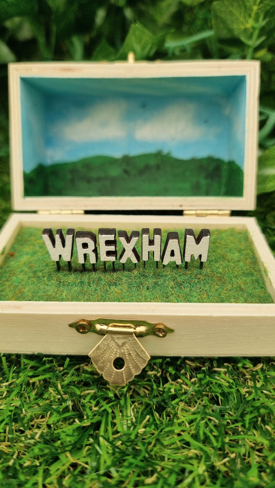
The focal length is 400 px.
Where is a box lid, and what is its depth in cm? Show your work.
Location: (133, 134)
Opposite edges: (10, 136), (257, 134)
Apparent span = √((257 − 10)² + (136 − 134)²) = 247 px
Actual span ≈ 9.9 cm
Distance from the camera = focal length × actual span / apparent span = 400 × 9.9 / 247 = 16.0 cm
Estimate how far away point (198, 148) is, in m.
0.17
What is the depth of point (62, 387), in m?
0.12
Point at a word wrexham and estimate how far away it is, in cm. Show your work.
Location: (128, 247)
Opposite edges: (46, 246), (207, 247)
Apparent span = √((207 − 46)² + (247 − 246)²) = 161 px
Actual span ≈ 5.0 cm
Distance from the camera = focal length × actual span / apparent span = 400 × 5.0 / 161 = 12.4 cm
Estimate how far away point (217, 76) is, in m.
0.14
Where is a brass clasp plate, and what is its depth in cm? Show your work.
Location: (119, 346)
Opposite edges: (68, 326), (171, 331)
Apparent span = √((171 − 68)² + (331 − 326)²) = 103 px
Actual span ≈ 2.9 cm
Distance from the camera = focal length × actual span / apparent span = 400 × 2.9 / 103 = 11.3 cm
